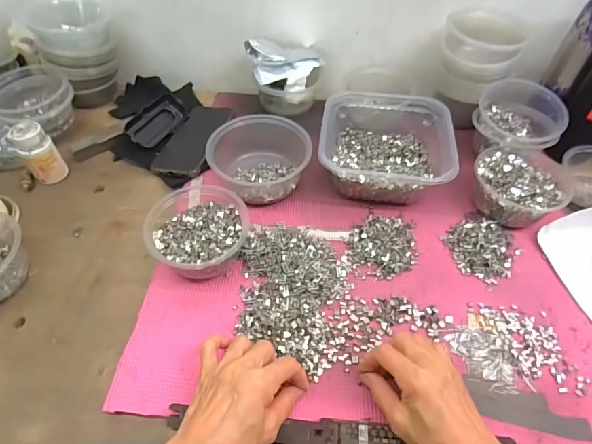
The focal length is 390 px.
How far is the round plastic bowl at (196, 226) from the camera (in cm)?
46.8
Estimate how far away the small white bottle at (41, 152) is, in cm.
55.1
